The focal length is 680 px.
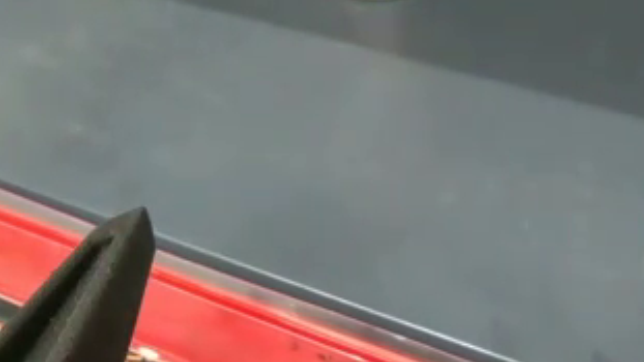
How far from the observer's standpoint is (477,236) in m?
0.269

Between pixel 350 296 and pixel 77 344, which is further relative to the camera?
pixel 350 296

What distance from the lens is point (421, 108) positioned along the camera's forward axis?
0.324m

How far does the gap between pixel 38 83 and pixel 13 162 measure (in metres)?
0.053

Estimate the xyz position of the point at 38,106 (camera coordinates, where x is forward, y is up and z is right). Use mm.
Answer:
(334, 34, -133)

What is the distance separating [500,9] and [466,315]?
202 millimetres

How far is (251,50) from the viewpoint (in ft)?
1.178

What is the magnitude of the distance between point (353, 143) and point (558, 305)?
0.116 m

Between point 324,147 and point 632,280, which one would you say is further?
point 324,147

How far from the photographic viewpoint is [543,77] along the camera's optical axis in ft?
1.106

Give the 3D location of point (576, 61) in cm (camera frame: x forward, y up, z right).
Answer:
(34.6, 6.1, 13.0)

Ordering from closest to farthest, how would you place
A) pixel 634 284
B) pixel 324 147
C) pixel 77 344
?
pixel 77 344, pixel 634 284, pixel 324 147

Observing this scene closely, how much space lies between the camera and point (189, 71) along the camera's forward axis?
34.9 centimetres

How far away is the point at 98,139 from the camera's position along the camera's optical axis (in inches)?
12.47

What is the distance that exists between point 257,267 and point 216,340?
0.051 m

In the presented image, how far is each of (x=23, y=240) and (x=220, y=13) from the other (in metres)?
0.158

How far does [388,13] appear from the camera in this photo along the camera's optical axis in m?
0.379

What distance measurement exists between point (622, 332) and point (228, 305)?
0.154 meters

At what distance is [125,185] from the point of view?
0.973ft

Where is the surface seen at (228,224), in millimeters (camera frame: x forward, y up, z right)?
(280, -18, -38)

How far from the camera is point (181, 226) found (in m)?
0.280

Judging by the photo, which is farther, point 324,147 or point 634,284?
point 324,147

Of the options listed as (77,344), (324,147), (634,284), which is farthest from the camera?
(324,147)
